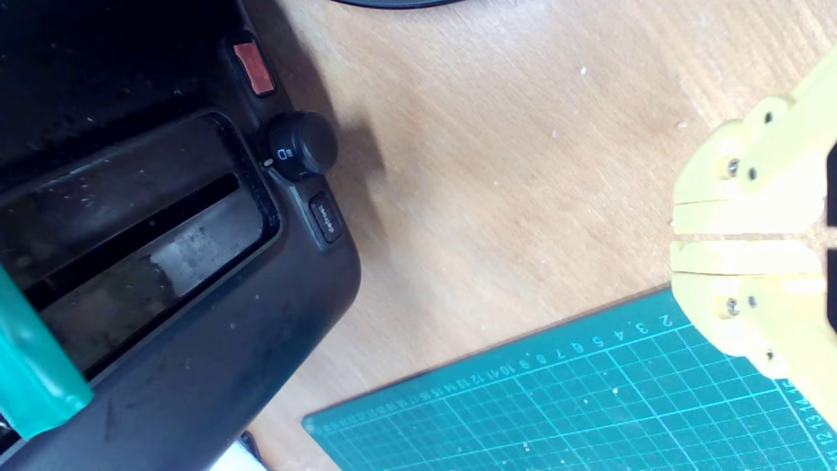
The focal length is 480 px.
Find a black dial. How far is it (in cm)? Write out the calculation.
Pixel: (301, 144)
Edge pixels: (293, 112), (311, 177)
Span in pixels = √((311 − 293)² + (177 − 112)²) = 67 px
Real span ≈ 4.1 cm
Distance = focal length × real span ÷ span in pixels = 480 × 4.1 ÷ 67 = 29.4 cm
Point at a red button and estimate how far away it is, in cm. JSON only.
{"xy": [254, 68], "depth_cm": 30.5}
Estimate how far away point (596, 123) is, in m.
0.296
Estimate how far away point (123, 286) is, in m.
0.222
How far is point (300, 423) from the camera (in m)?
0.557
